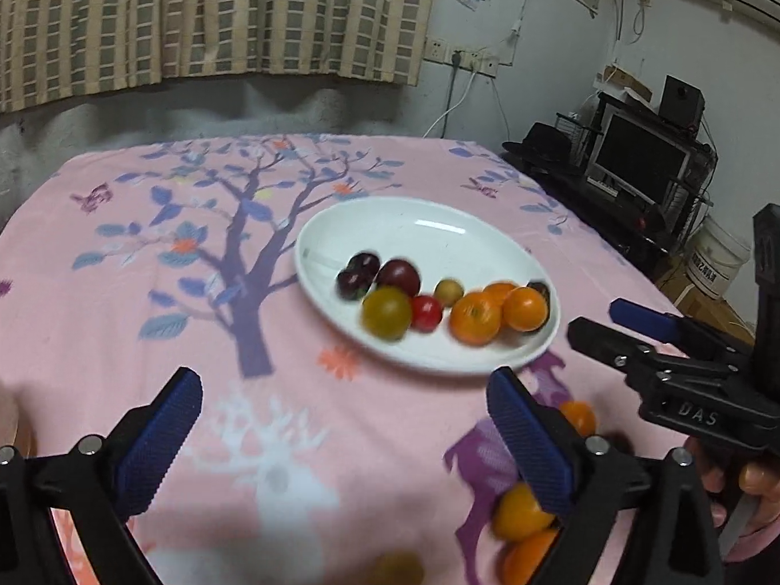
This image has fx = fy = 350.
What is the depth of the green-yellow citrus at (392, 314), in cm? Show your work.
Real span ≈ 3.8 cm
Edges: (361, 309), (412, 318)
Apparent span = √((412 − 361)² + (318 − 309)²) = 52 px
Depth = focal length × real span / apparent span = 350 × 3.8 / 52 = 25.6 cm
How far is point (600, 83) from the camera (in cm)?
103.3
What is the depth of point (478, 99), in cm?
116.8
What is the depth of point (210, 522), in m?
0.15
